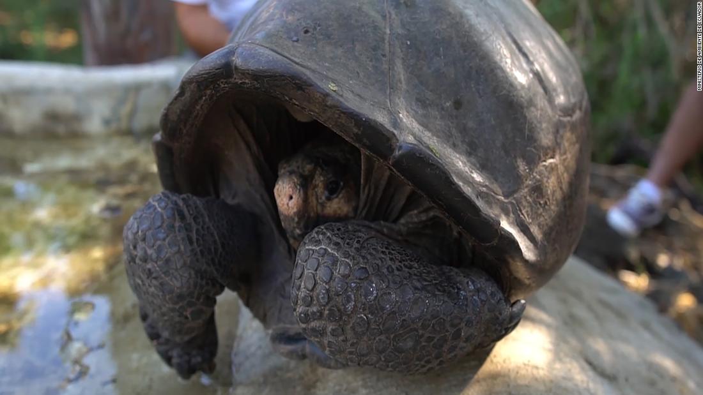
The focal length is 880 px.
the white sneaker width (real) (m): 0.1
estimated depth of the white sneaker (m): 2.6
